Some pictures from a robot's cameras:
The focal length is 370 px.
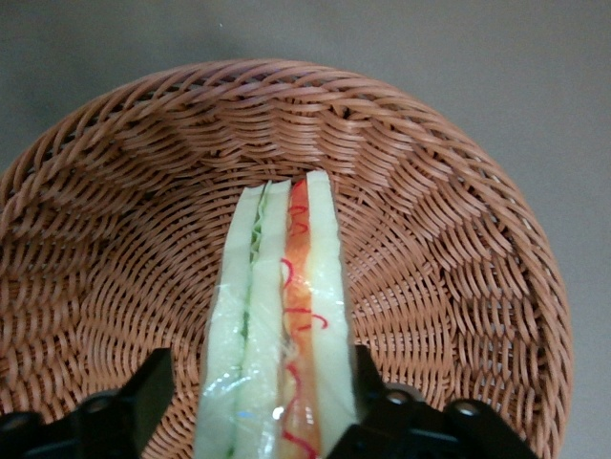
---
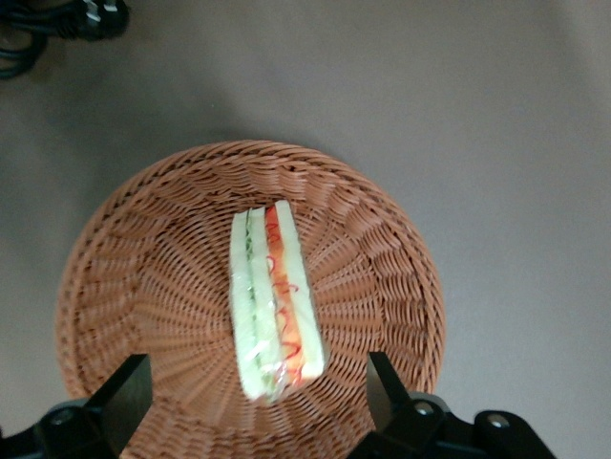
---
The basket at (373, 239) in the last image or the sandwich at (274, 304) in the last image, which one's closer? the sandwich
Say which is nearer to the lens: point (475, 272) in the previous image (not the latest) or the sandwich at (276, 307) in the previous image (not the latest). the sandwich at (276, 307) in the previous image (not the latest)
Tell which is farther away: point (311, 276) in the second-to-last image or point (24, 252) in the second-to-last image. point (24, 252) in the second-to-last image
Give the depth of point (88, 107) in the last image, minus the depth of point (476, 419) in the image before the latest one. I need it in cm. 21.2 cm
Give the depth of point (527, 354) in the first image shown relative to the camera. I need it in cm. 18.3 cm
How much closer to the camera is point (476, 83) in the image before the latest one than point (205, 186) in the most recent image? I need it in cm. 7.6 cm
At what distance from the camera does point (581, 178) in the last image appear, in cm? 32.0 cm
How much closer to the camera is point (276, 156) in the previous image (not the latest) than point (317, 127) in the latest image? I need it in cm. 11.8 cm
